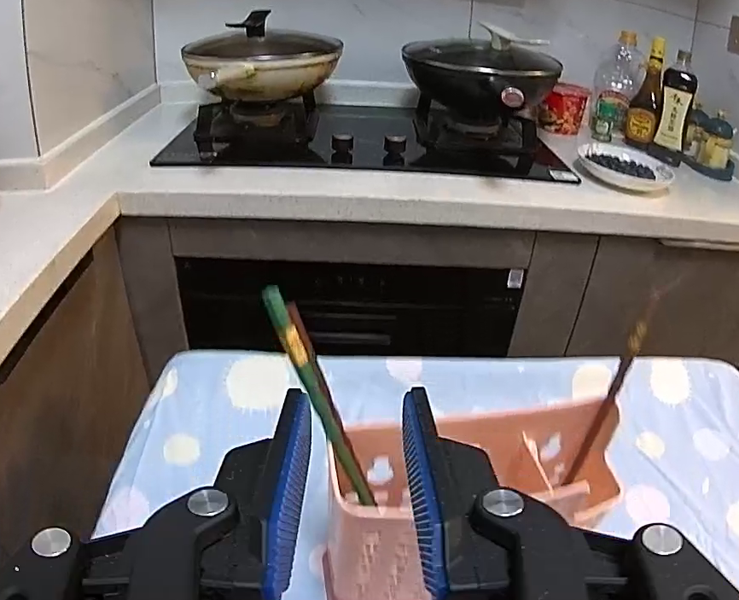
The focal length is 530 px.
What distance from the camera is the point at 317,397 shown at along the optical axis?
0.263m

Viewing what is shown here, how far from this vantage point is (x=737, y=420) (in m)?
0.487

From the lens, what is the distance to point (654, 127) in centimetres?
104.2

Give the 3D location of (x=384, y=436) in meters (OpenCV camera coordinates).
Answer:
(0.009, 0.079, 0.296)

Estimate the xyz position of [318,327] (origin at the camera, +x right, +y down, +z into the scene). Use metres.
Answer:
(-0.089, 0.048, 0.918)

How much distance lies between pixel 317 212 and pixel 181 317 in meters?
0.335

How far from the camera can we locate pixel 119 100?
99.7 cm

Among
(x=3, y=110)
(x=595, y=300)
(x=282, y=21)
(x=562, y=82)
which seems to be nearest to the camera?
(x=3, y=110)

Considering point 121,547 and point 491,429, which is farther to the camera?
point 491,429

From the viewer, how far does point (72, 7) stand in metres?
0.717

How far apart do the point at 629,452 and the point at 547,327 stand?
489 millimetres

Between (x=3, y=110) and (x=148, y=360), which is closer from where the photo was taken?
(x=3, y=110)

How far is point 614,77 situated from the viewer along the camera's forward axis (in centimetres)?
114.4

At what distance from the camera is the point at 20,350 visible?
499 mm

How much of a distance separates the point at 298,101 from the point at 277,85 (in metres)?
0.178

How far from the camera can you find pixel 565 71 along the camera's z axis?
1.203 m

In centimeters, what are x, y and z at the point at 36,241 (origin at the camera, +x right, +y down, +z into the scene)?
(-44.8, -7.3, 60.1)

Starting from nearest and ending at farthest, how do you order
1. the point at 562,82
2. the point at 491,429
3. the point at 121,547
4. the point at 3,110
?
the point at 121,547, the point at 491,429, the point at 3,110, the point at 562,82

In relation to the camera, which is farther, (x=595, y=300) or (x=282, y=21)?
(x=282, y=21)

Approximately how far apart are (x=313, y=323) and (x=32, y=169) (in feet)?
1.822

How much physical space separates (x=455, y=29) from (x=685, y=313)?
2.765 feet

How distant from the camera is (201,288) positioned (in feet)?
2.853

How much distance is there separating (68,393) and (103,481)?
0.644ft
